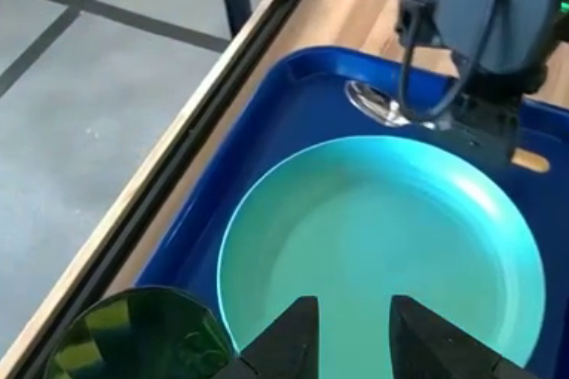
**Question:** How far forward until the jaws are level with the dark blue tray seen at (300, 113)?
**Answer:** approx. 41.7 centimeters

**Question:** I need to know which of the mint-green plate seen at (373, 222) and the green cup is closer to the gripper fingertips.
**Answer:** the green cup

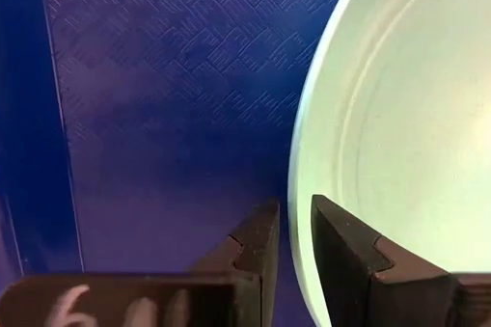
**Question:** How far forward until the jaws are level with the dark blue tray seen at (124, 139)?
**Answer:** approx. 1.7 centimeters

